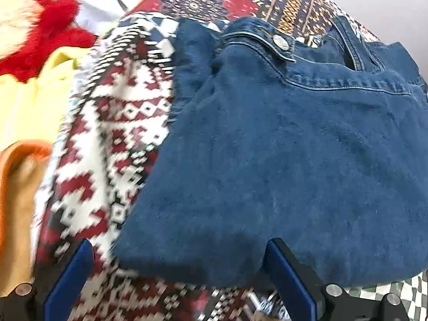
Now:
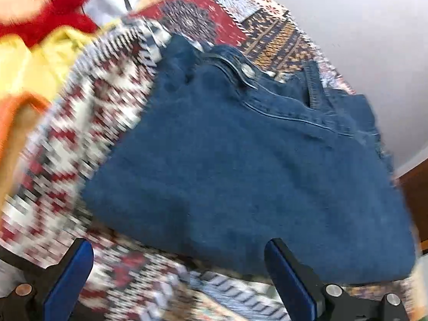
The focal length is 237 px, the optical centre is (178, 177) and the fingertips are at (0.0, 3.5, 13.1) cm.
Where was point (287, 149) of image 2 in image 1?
[345, 127]
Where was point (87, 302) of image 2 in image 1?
out of view
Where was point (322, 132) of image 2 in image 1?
[378, 97]
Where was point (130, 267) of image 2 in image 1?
[194, 311]
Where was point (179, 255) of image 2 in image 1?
[247, 285]
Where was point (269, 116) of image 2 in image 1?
[317, 91]
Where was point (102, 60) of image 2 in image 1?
[102, 74]
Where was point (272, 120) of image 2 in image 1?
[321, 94]
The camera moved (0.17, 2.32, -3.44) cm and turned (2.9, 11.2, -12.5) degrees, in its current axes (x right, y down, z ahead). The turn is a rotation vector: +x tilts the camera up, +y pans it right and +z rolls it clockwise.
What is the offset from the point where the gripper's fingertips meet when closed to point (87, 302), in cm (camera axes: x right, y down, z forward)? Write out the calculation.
Same point in image 1: out of view, so can't triangulate
Estimated depth ≈ 13.6 cm
Right of the camera ≈ -6.2 cm
Down from the camera ≈ 8.5 cm
Offset = (right, down, depth) − fingertips = (-6.2, 8.5, 13.6) − (0.0, 3.5, 13.1) = (-6.2, 5.0, 0.5) cm
Between the fingers? no
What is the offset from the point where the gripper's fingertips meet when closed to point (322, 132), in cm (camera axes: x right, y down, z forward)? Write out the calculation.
Same point in image 1: (378, 97)
Lens distortion: too large to triangulate
Estimated depth ≈ 24.4 cm
Right of the camera ≈ 17.4 cm
Down from the camera ≈ -5.4 cm
Offset = (right, down, depth) − fingertips = (17.4, -5.4, 24.4) − (0.0, 3.5, 13.1) = (17.4, -8.9, 11.3) cm
Between the fingers? no
